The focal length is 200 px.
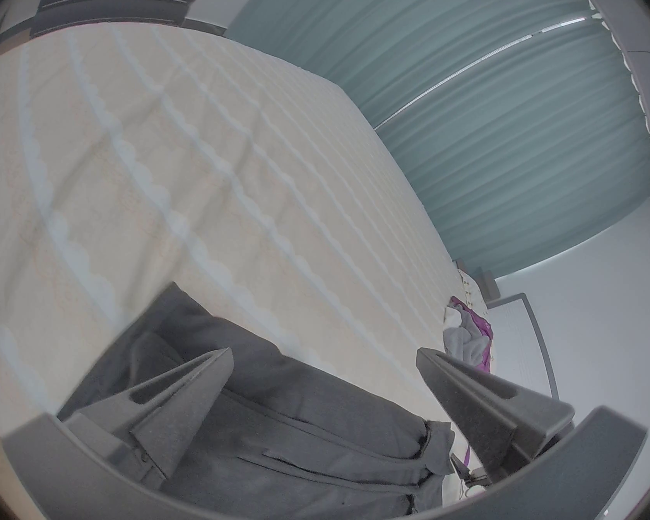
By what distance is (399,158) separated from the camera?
4.452ft

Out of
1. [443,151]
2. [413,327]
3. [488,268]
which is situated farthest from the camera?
[488,268]

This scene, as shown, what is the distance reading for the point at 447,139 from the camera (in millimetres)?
1152

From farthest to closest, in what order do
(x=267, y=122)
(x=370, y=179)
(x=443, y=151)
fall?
1. (x=443, y=151)
2. (x=370, y=179)
3. (x=267, y=122)

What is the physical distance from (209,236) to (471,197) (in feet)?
5.737

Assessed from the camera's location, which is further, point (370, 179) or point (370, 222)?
point (370, 179)

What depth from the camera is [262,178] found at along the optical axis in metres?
0.229

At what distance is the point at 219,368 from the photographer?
8.1 centimetres

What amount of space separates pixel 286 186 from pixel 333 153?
23.0cm

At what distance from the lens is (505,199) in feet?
3.902

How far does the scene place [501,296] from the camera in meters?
1.442

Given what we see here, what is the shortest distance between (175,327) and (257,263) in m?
0.091

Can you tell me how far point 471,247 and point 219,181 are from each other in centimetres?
195.9

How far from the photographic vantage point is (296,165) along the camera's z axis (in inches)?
11.54

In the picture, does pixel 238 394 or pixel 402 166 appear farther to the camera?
pixel 402 166

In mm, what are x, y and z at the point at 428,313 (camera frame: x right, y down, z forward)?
(274, 142, 490)

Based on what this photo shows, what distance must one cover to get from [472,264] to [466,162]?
0.942m

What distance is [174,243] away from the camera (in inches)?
5.21

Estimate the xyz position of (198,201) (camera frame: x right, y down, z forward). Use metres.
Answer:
(-0.113, -0.052, 0.157)

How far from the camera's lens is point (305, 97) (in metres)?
0.465

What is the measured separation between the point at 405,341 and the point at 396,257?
0.194 m

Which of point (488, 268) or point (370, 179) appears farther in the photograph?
point (488, 268)

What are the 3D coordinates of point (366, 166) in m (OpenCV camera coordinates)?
(0.124, -0.279, 0.564)
